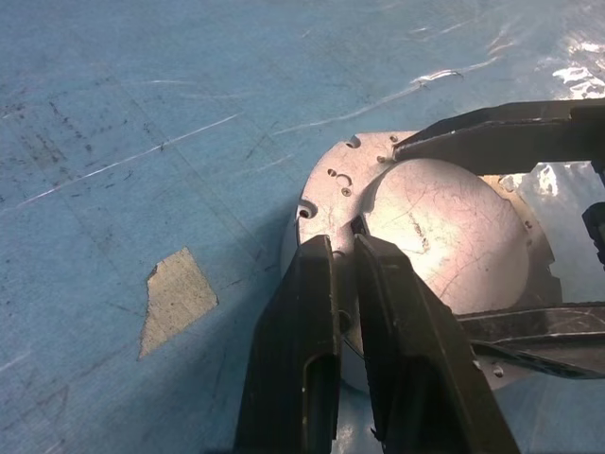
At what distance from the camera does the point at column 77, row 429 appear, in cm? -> 9.9 centimetres
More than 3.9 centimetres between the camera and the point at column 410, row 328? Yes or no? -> Yes
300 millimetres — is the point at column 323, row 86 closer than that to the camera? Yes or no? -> Yes
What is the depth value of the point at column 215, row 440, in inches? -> 4.2 inches
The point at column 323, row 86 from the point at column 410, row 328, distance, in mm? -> 162 millimetres
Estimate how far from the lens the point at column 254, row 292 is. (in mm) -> 132 millimetres
